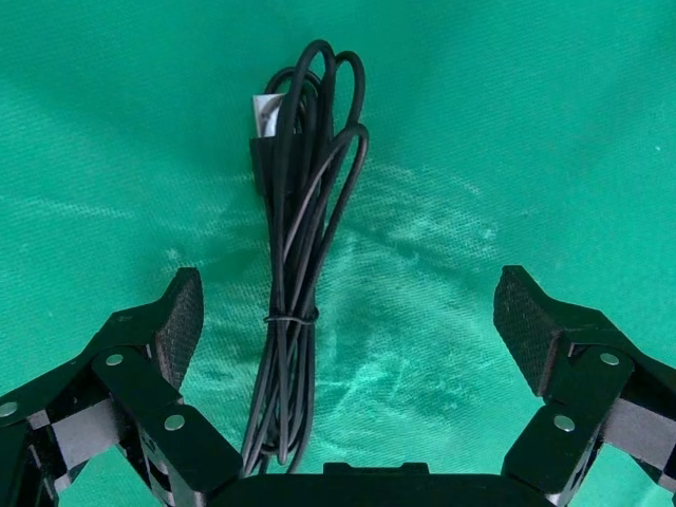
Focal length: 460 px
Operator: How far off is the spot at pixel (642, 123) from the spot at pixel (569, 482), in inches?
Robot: 5.8 in
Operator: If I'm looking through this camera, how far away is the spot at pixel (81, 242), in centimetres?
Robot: 13.8 cm
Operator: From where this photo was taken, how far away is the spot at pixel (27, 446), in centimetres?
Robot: 7.9 cm
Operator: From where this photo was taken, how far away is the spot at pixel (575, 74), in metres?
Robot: 0.159 m
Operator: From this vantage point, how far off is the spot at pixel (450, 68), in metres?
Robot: 0.150 m
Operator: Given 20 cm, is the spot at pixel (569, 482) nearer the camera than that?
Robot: yes
